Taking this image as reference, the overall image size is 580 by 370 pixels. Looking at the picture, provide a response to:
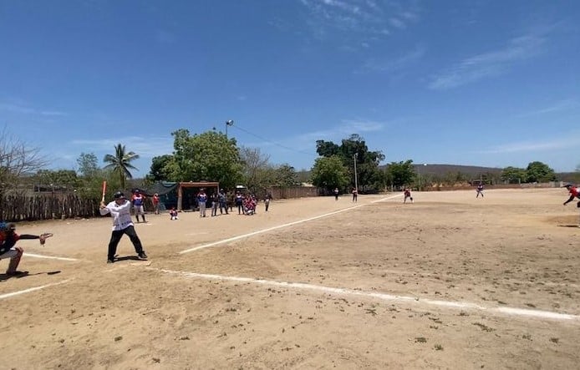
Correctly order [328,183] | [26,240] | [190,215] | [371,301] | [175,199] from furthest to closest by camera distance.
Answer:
1. [328,183]
2. [175,199]
3. [190,215]
4. [26,240]
5. [371,301]

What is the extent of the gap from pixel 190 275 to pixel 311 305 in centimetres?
317

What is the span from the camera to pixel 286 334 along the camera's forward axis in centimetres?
482

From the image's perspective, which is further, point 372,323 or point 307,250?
point 307,250

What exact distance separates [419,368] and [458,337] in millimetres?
994

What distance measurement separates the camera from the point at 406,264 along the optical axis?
9078mm

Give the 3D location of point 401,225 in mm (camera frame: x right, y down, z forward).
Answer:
(4748, 1743, 17844)

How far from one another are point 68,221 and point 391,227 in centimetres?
1804

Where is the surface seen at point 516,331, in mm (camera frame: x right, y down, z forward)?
(2578, 1668, 4781)

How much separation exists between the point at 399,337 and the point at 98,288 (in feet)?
16.9

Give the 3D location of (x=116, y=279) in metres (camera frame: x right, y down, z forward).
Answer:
(-3.20, 1.74, 7.75)

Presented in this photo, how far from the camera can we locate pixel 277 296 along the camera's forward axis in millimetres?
6484

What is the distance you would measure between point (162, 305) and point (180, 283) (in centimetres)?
131

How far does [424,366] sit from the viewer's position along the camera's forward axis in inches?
154

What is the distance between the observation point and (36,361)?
4.37 meters

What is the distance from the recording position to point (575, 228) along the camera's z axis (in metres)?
14.7

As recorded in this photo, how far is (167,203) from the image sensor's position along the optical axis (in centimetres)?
3297

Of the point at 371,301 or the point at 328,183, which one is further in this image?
the point at 328,183

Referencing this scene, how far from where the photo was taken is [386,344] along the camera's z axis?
4.44 m

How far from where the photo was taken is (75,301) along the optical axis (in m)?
6.45

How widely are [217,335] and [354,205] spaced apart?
35662 millimetres

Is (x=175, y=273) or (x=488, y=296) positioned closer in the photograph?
(x=488, y=296)

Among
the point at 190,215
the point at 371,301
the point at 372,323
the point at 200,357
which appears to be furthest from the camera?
the point at 190,215
